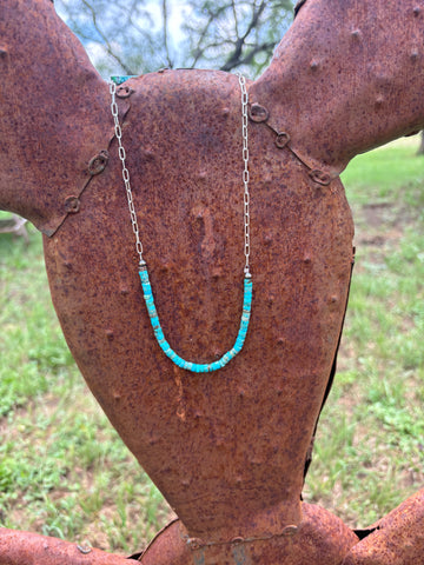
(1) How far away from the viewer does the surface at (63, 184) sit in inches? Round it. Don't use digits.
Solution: Twenty inches
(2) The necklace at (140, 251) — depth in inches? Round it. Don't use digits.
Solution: Twenty inches
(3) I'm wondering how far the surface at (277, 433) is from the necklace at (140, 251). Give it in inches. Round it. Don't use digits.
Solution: Six inches
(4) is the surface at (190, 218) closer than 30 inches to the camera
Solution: Yep
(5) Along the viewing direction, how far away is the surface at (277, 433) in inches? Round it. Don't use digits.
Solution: Twenty-one inches
